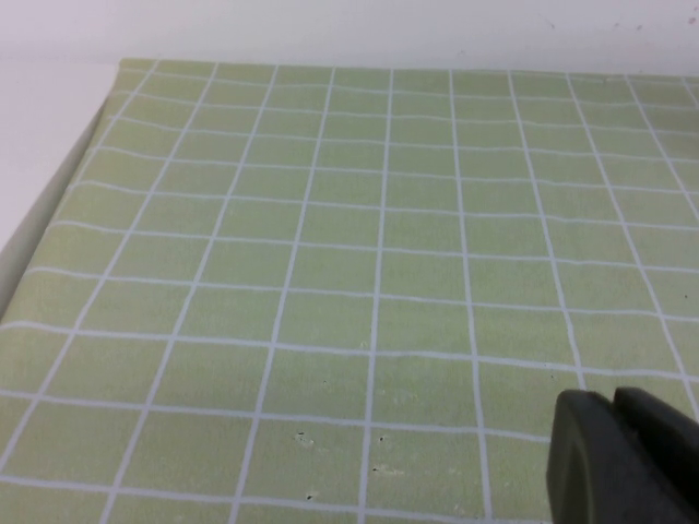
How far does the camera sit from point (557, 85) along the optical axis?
1.981 feet

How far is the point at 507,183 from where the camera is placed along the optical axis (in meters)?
0.48

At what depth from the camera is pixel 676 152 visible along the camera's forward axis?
0.52m

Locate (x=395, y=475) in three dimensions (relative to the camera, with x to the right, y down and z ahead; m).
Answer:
(0.023, 0.090, 0.299)

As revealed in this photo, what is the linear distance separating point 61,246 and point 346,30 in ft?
1.10

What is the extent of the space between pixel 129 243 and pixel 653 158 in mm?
391

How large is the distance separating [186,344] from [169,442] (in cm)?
6.2

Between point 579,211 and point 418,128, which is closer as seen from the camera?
point 579,211

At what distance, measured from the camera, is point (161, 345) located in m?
0.35

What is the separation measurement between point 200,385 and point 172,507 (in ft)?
0.22

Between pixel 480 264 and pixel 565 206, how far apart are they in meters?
0.10

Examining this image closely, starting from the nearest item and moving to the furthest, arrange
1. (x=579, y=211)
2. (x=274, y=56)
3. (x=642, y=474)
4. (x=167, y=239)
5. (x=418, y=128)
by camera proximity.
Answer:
(x=642, y=474), (x=167, y=239), (x=579, y=211), (x=418, y=128), (x=274, y=56)

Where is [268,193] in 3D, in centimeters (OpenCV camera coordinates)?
(-5.4, -5.8, 46.3)

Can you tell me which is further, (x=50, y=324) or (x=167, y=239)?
(x=167, y=239)

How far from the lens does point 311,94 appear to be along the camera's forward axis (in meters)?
0.58

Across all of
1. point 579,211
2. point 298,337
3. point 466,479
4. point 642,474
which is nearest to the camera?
point 642,474

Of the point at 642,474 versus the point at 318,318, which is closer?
the point at 642,474

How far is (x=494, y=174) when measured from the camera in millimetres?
490

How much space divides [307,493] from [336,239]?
180mm

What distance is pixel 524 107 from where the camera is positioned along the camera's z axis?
0.57 metres

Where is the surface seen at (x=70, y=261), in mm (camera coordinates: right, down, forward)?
(-167, -9, 405)

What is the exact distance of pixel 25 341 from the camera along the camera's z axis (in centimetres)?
35.5

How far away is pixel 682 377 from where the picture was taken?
1.147 feet
